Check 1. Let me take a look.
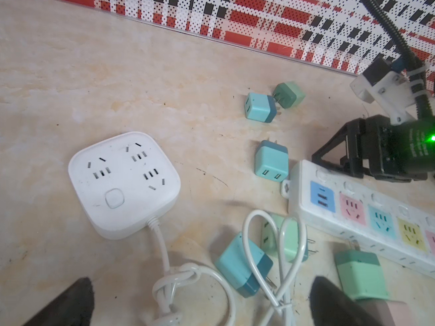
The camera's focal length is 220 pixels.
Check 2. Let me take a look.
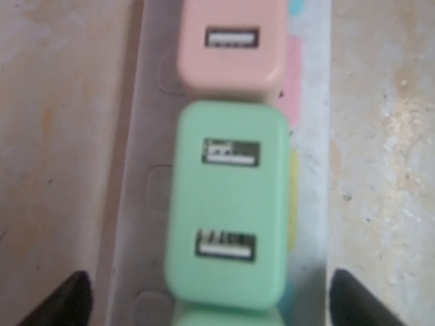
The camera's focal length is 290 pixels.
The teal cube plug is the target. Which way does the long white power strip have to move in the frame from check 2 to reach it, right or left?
right
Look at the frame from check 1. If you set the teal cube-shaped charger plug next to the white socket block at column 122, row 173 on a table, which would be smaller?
teal cube-shaped charger plug
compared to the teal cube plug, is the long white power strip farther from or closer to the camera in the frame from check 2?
farther
